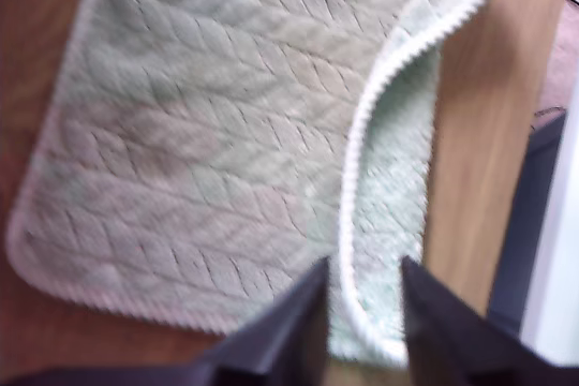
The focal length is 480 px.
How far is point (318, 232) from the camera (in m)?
0.275
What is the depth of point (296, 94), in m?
0.283
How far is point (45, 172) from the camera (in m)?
0.260
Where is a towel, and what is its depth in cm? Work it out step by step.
Position in the image: (237, 129)
Edge pixels: (67, 45), (430, 145)
Size in pixels = sqrt((430 - 67)^2 + (145 - 45)^2) = 377 px
True size: about 21.3 cm
Depth = focal length * true size / size in pixels = 480 * 21.3 / 377 = 27.1 cm
